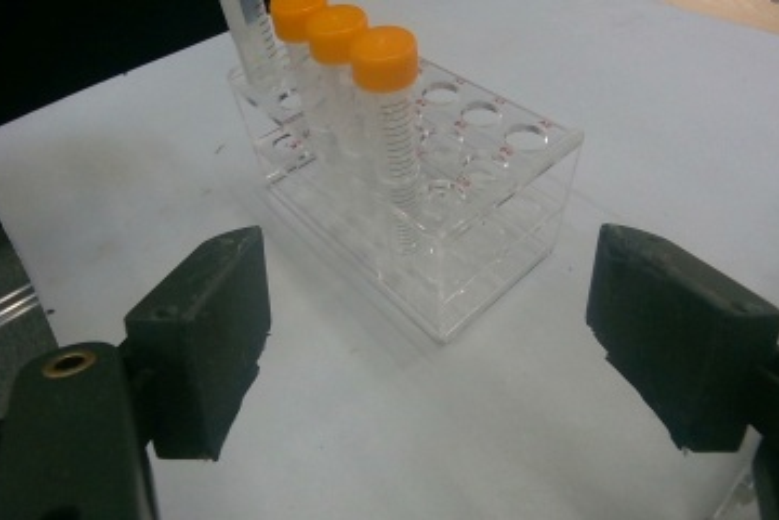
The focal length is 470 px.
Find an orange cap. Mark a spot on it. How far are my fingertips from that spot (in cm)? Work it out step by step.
Where the fingertips would meet: at (432, 287), depth ≈ 11.2 cm
Orange cap: at (384, 48), depth ≈ 14.0 cm
Ahead = object depth − fingertip depth = 14.0 − 11.2 = 2.8 cm
Right of the fingertips ≈ -1.2 cm
Down from the fingertips ≈ -6.9 cm
Distance = √(ahead² + right² + down²) = √(2.8² + (-1.2)² + (-6.9)²) = 7.5 cm
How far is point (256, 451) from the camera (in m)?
0.19
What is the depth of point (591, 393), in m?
0.19
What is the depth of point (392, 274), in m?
0.23
